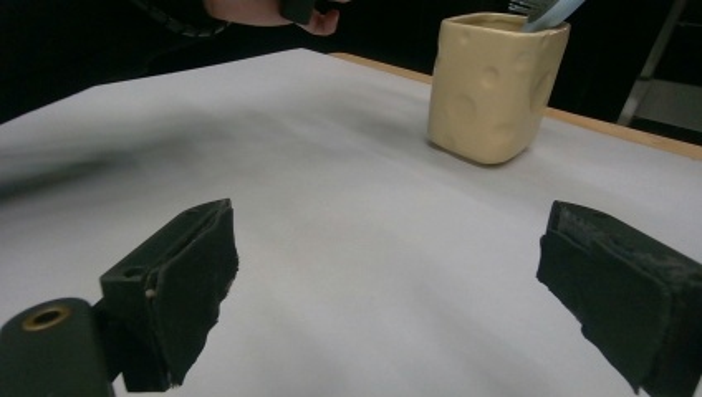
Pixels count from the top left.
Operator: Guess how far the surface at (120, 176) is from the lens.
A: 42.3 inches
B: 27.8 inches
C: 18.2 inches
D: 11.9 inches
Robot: D: 11.9 inches
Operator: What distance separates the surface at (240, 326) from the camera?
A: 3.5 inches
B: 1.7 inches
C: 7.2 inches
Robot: C: 7.2 inches
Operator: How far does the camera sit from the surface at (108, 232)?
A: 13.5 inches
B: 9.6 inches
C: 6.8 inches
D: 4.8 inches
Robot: B: 9.6 inches
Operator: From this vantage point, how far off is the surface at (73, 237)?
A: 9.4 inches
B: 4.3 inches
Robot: A: 9.4 inches
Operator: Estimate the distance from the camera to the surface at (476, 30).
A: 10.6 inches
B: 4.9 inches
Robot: A: 10.6 inches
